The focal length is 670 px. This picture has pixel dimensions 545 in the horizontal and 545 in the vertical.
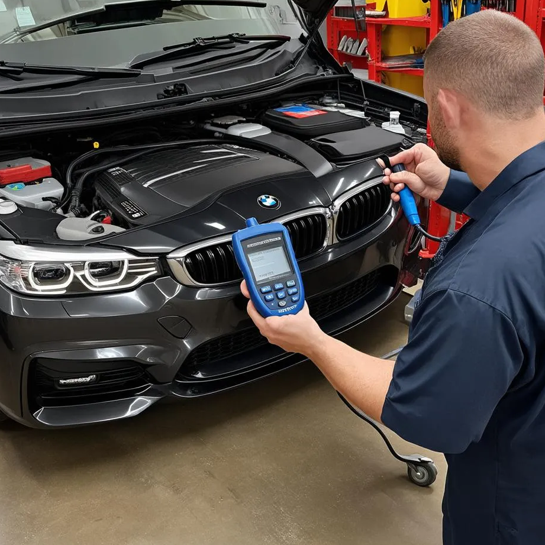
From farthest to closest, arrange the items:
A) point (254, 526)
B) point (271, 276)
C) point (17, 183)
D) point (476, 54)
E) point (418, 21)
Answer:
point (418, 21) → point (17, 183) → point (254, 526) → point (271, 276) → point (476, 54)

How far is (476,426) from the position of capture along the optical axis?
103 centimetres

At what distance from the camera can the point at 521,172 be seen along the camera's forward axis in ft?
3.53

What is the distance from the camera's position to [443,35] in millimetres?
1143

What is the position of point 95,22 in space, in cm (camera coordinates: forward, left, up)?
(258, 68, 96)

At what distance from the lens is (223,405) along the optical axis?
2437mm

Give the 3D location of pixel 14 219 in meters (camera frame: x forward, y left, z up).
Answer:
(2.05, 0.79, 0.16)

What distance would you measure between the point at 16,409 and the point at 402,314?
5.53ft

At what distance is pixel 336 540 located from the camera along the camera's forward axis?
1846 millimetres

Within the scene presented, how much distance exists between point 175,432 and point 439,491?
35.4 inches

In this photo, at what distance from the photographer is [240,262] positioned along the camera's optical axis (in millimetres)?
1651

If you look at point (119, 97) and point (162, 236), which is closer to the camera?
point (162, 236)

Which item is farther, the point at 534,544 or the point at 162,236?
the point at 162,236

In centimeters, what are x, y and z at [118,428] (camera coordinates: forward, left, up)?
(234, 54, -55)

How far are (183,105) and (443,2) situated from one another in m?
1.75

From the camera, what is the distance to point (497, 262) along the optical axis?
38.2 inches

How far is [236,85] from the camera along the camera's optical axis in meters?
2.81

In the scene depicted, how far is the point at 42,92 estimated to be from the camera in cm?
244

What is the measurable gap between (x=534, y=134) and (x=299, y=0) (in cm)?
208

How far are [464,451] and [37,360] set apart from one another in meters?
1.20

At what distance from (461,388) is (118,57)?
212 cm

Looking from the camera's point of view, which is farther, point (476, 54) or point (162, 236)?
point (162, 236)

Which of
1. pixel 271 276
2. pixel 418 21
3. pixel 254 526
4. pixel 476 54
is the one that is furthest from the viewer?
pixel 418 21
